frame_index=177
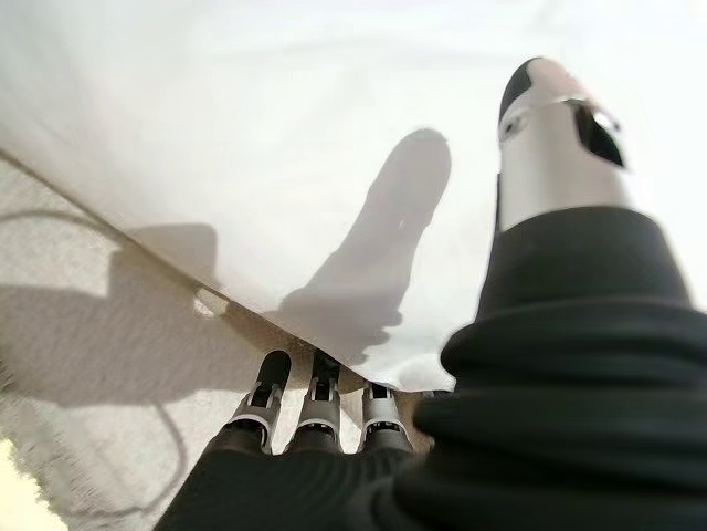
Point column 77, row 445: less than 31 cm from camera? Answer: yes
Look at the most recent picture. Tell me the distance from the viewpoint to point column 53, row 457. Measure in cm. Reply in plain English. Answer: Maybe 18.1 cm.
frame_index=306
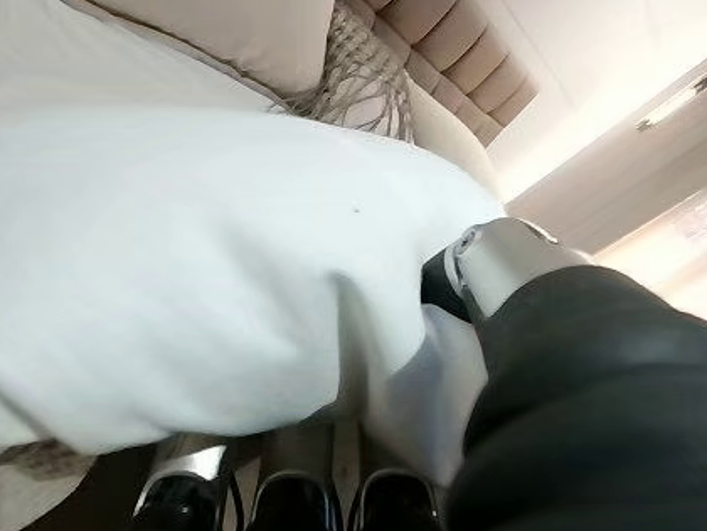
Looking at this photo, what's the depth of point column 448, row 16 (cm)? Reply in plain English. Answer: About 155.1 cm from the camera.
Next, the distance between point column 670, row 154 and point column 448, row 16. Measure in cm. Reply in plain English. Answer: roughly 179.1 cm
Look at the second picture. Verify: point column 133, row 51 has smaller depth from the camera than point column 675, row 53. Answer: yes
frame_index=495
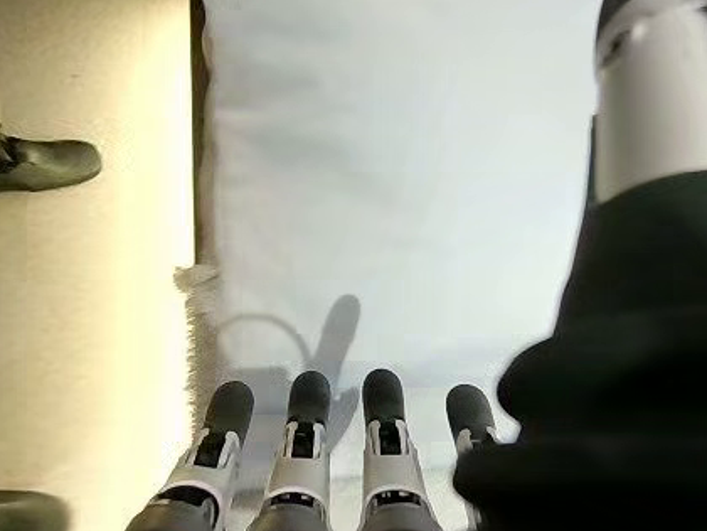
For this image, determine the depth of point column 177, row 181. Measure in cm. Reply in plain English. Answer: I'd say 72.5 cm.
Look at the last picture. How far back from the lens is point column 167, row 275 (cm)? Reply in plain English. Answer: Somewhere near 67.0 cm.
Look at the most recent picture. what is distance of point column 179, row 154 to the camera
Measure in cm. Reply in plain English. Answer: That's 74.1 cm.
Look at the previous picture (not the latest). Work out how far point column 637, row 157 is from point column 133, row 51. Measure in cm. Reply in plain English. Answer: Approximately 274.6 cm.
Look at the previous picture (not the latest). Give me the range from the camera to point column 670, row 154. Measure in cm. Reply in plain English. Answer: That's 271.7 cm.
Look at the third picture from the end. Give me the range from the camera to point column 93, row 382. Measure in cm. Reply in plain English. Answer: 17.8 cm from the camera.
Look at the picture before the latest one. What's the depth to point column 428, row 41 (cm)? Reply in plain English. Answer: Around 159.8 cm.
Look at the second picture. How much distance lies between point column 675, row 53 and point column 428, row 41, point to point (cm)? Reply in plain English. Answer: I get 152.1 cm.
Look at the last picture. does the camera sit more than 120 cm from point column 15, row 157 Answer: no
